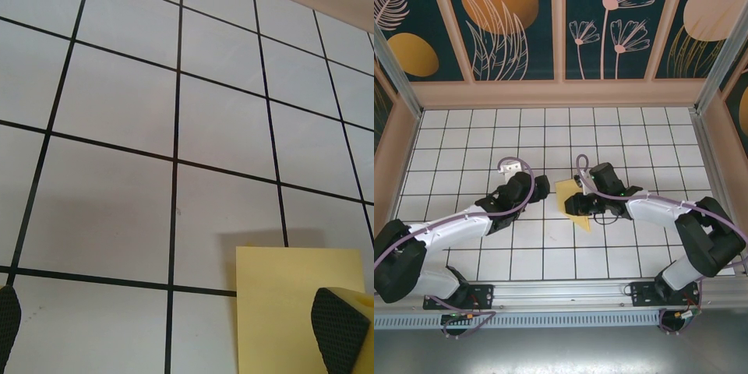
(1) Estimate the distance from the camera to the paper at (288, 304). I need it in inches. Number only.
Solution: 8.6
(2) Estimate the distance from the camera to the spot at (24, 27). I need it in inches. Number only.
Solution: 9.8
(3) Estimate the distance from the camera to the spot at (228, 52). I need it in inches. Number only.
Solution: 13.3
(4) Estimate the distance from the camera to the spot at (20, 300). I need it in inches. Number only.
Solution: 6.6
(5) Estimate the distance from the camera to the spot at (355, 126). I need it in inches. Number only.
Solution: 14.5
